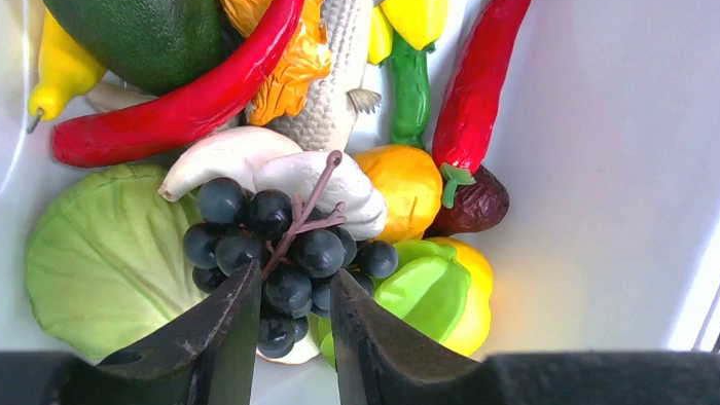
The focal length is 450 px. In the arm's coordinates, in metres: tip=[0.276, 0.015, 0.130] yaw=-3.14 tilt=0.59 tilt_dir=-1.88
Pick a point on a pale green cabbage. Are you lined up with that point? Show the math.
Pale green cabbage: at (109, 266)
Going straight down, the gripper lands at: (282, 249)
Gap right in the image: about -0.070 m
Gap up in the image: about -0.013 m
Image right, in the arm's axes = (cos(yaw), sin(yaw)) = (cos(-3.14), sin(-3.14)) = (-1.000, -0.002)
Image up, in the arm's axes = (-sin(yaw), cos(yaw)) = (0.002, -1.000)
Move = gap right * image right + gap up * image up = -0.070 * (-1.000, -0.002) + (-0.013) * (0.002, -1.000) = (0.070, 0.013) m
Goal = tip + move = (0.276, 0.015) + (0.070, 0.013) = (0.346, 0.028) m
Distance to move = sqrt(0.070^2 + 0.013^2) = 0.071 m
Lined up (within 0.02 m)? 0.071 >= 0.02, so no
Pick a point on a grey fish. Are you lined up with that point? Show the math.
Grey fish: at (318, 127)
Going straight down, the gripper lands at: (282, 249)
Gap right in the image: about 0.029 m
Gap up in the image: about 0.038 m
Image right, in the arm's axes = (cos(yaw), sin(yaw)) = (cos(-3.14), sin(-3.14)) = (-1.000, -0.002)
Image up, in the arm's axes = (-sin(yaw), cos(yaw)) = (0.002, -1.000)
Move = gap right * image right + gap up * image up = 0.029 * (-1.000, -0.002) + 0.038 * (0.002, -1.000) = (-0.029, -0.038) m
Goal = tip + move = (0.276, 0.015) + (-0.029, -0.038) = (0.247, -0.023) m
Distance to move = sqrt((-0.029)^2 + (-0.038)^2) = 0.048 m
Lined up (within 0.02 m)? 0.048 >= 0.02, so no
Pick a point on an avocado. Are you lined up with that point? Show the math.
Avocado: at (139, 13)
Going straight down, the gripper lands at: (282, 249)
Gap right in the image: about -0.048 m
Gap up in the image: about 0.086 m
Image right, in the arm's axes = (cos(yaw), sin(yaw)) = (cos(-3.14), sin(-3.14)) = (-1.000, -0.002)
Image up, in the arm's axes = (-sin(yaw), cos(yaw)) = (0.002, -1.000)
Move = gap right * image right + gap up * image up = -0.048 * (-1.000, -0.002) + 0.086 * (0.002, -1.000) = (0.048, -0.086) m
Goal = tip + move = (0.276, 0.015) + (0.048, -0.086) = (0.324, -0.071) m
Distance to move = sqrt(0.048^2 + (-0.086)^2) = 0.098 m
Lined up (within 0.02 m)? 0.098 >= 0.02, so no
